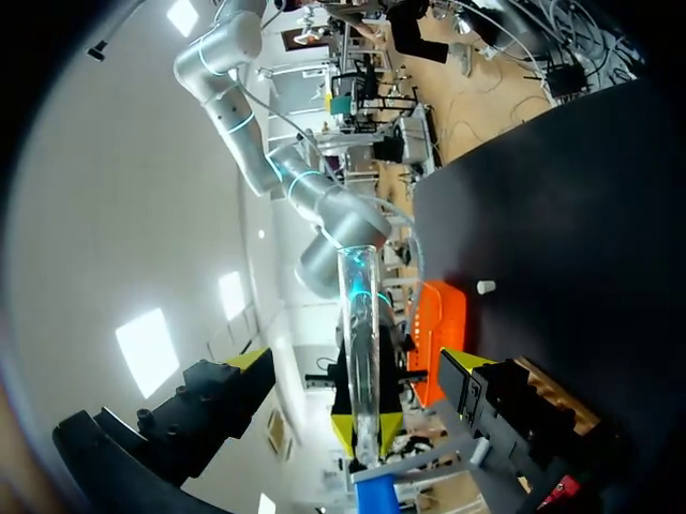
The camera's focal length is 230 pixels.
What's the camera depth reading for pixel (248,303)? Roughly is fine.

Depth: 11 ft.

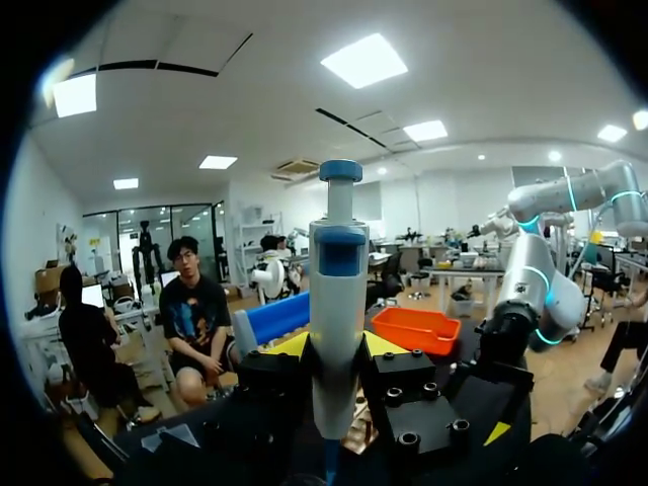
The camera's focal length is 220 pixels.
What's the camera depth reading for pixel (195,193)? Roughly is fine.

Depth: 16 ft.

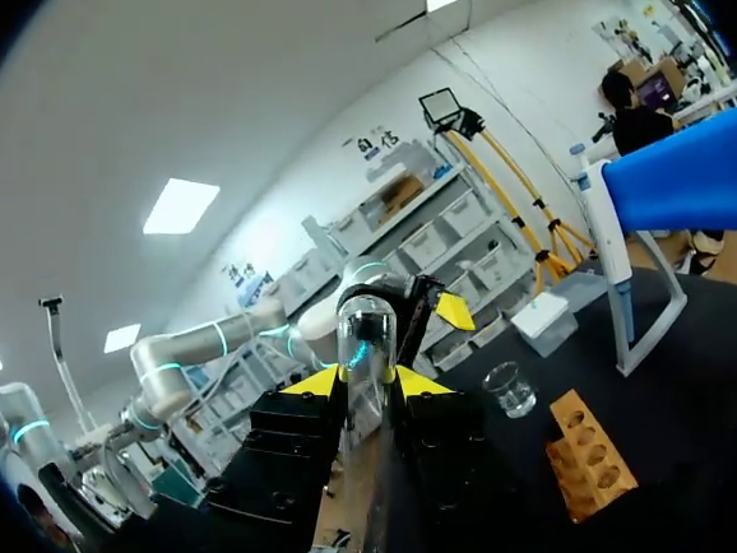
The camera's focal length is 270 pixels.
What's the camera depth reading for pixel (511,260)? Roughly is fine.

Depth: 6 ft.

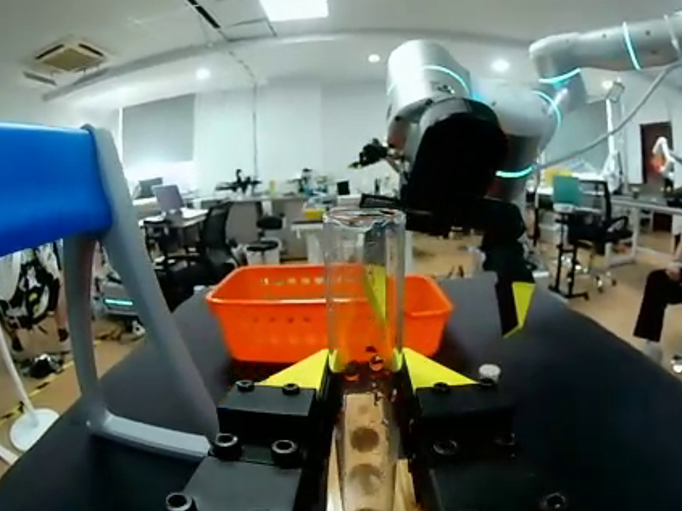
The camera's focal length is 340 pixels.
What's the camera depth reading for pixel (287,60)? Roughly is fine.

Depth: 12 ft.

